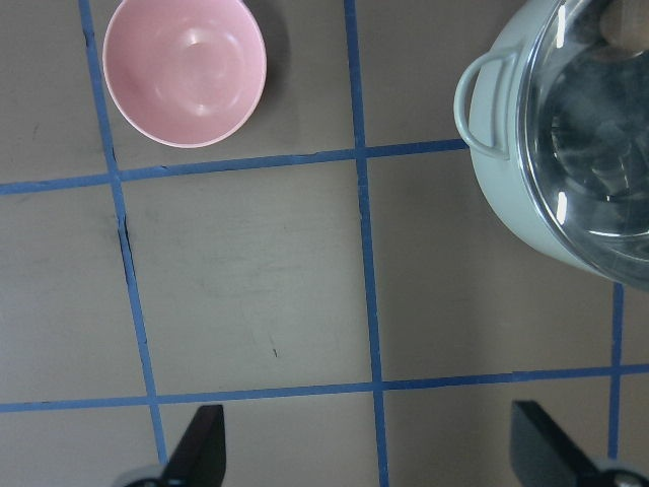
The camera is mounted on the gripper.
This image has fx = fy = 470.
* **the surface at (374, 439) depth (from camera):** 19.5 inches
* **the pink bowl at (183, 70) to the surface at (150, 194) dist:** 4.8 inches
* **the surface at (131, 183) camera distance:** 17.9 inches
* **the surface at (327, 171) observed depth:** 17.5 inches
